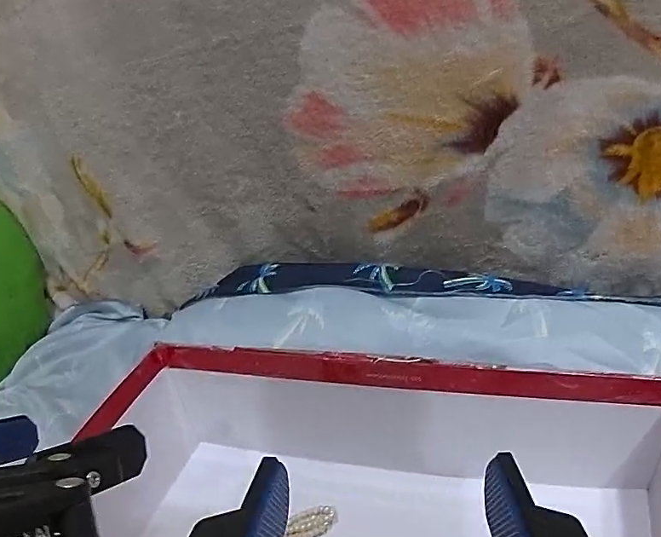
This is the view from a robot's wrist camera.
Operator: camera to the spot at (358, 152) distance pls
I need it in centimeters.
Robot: 38.5 cm.
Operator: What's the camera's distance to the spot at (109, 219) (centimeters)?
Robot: 49.7 cm.
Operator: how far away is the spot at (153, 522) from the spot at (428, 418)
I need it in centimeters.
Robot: 19.7 cm.
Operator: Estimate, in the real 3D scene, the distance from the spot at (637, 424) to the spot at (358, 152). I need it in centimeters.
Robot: 26.4 cm.
